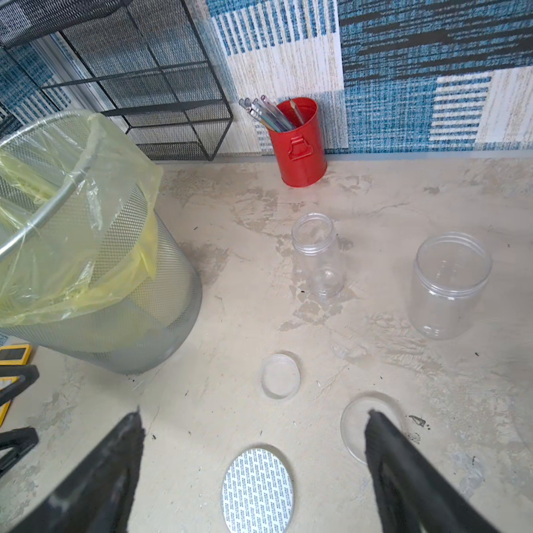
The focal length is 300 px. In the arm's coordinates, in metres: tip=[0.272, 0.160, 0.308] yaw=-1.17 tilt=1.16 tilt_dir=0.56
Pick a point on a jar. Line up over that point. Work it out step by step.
Jar: at (319, 261)
Spot straight below the gripper: (347, 496)
Gap right in the image: about 0.013 m (measured parallel to the ground, though from here the point appears left of the landing spot)
Gap up in the image: about 0.218 m
Image right, in the arm's axes = (cos(yaw), sin(yaw)) = (cos(-1.17), sin(-1.17)) = (0.390, -0.921)
Image up, in the arm's axes = (-sin(yaw), cos(yaw)) = (0.921, 0.390)
Move = gap right * image right + gap up * image up = 0.013 * (0.390, -0.921) + 0.218 * (0.921, 0.390) = (0.206, 0.073) m
Target = tip + move = (0.272, 0.160) + (0.206, 0.073) = (0.478, 0.233) m
Length of the move = sqrt(0.206^2 + 0.073^2) = 0.219 m
Lined up before the move (within 0.02 m)? 0.219 >= 0.02, so no
